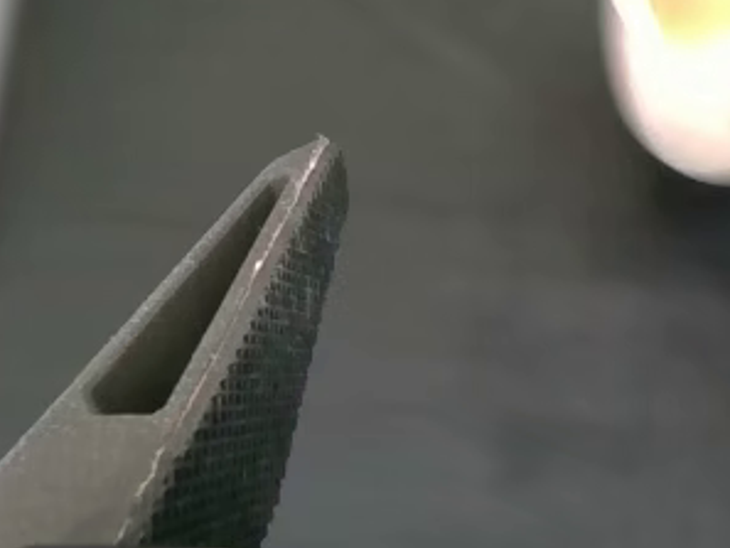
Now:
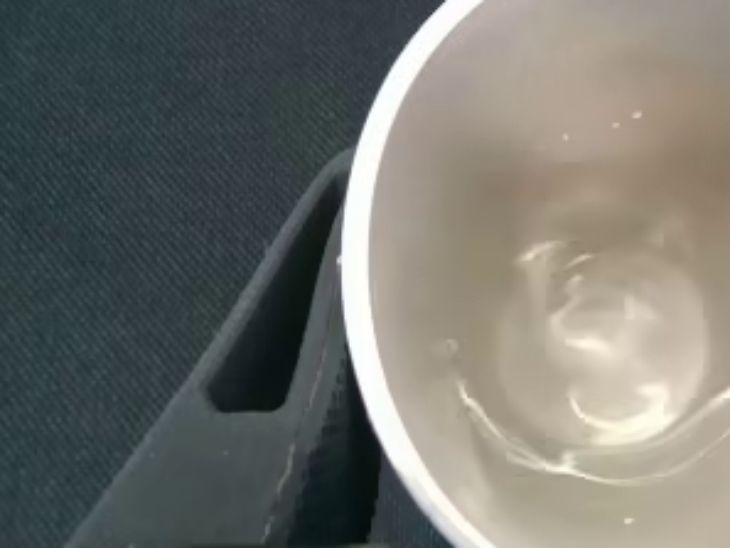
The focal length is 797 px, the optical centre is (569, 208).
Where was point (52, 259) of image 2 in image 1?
out of view
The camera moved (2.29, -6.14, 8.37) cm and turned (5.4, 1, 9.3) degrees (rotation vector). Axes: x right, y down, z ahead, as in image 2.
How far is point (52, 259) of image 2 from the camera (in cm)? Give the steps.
Same point in image 1: out of view, so can't triangulate
Depth ≈ 21.2 cm
